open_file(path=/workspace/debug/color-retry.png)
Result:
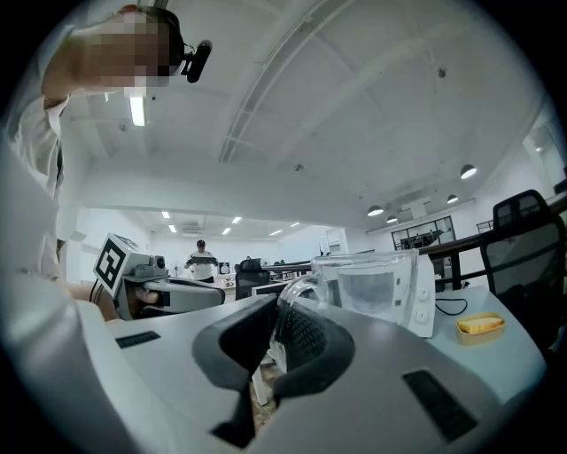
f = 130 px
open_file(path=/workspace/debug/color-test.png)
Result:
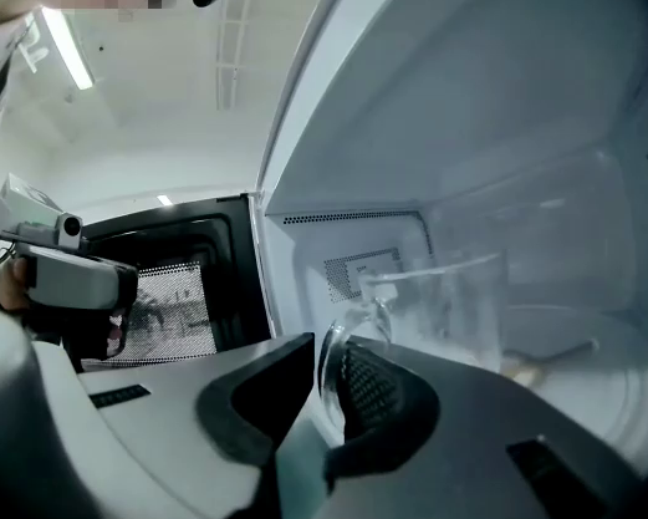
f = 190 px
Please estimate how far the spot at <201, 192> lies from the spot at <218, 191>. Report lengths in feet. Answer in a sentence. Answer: It's about 0.7 feet.
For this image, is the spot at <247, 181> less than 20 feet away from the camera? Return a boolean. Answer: true
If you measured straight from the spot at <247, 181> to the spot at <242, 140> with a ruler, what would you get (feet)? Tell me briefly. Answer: Roughly 2.2 feet in a straight line.
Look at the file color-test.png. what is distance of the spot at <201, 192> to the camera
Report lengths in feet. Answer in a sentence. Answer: That's 7.0 feet.
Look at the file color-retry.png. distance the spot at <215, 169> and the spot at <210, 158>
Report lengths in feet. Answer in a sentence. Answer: That's roughly 1.0 feet.
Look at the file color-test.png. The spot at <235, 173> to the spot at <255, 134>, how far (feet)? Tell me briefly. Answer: roughly 2.2 feet
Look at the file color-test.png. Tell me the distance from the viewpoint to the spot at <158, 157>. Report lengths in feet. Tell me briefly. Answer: Maybe 6.0 feet.
